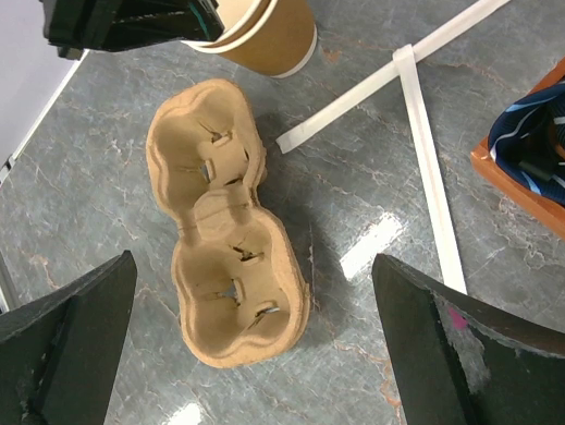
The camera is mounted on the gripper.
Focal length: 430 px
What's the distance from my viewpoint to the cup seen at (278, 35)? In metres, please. 0.29 metres
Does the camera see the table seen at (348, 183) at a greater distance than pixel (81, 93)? no
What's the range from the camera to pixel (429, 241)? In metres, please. 0.29 metres
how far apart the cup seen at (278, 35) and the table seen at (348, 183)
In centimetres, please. 12 centimetres
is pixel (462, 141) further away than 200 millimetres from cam yes
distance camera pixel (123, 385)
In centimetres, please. 40 centimetres
